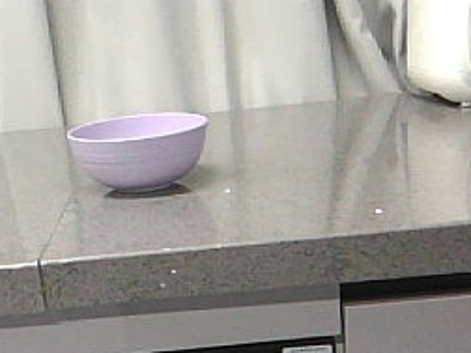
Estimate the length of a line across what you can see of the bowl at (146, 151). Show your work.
True size ≈ 11.6 cm
Opposite edges: (75, 158), (202, 147)
Size in pixels = sqrt((202 - 75)^2 + (158 - 147)^2) = 127 px
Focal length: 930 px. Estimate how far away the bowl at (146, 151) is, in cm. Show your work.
Depth = focal length * true size / size in pixels = 930 * 11.6 / 127 = 84.9 cm
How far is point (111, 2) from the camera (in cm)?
125.9
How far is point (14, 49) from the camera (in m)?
1.257
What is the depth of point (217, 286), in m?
0.699
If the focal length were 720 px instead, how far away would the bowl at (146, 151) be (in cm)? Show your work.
Depth = focal length * true size / size in pixels = 720 * 11.6 / 127 = 65.8 cm
